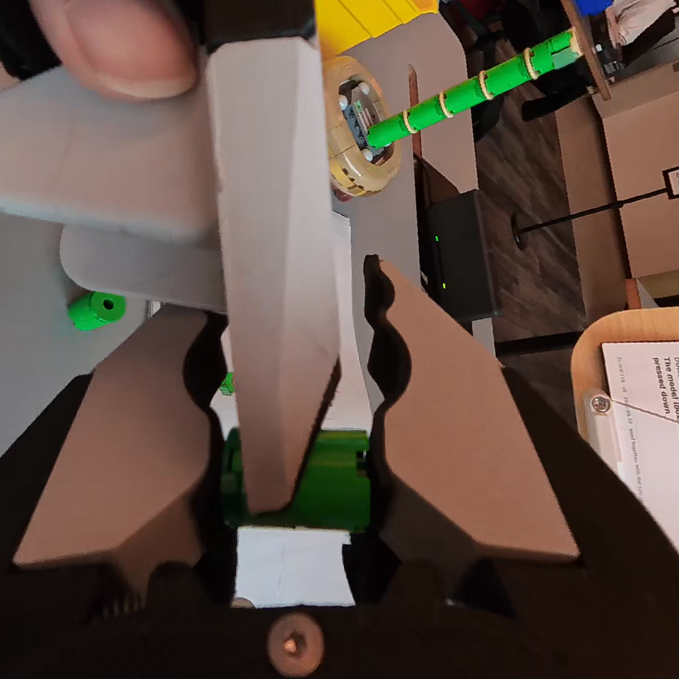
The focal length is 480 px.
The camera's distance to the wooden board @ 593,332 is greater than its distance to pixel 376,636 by 13.7 inches.
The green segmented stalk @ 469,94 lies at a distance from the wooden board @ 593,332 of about 8.6 inches.
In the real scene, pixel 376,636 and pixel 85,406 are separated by 2.4 inches, point to point.
